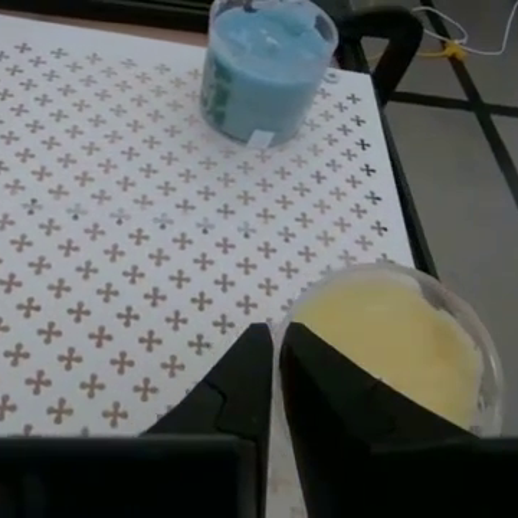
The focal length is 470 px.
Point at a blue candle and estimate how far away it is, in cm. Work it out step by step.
Pixel: (272, 38)
Endpoints: (206, 64), (321, 79)
Size in the image = √((321 - 206)² + (79 - 64)²) = 116 px
Physical size ≈ 4.6 cm
Distance = focal length · physical size / size in the image = 470 · 4.6 / 116 = 18.6 cm
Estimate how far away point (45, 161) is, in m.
0.177
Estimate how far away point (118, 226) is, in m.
0.167
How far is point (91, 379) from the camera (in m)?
0.137
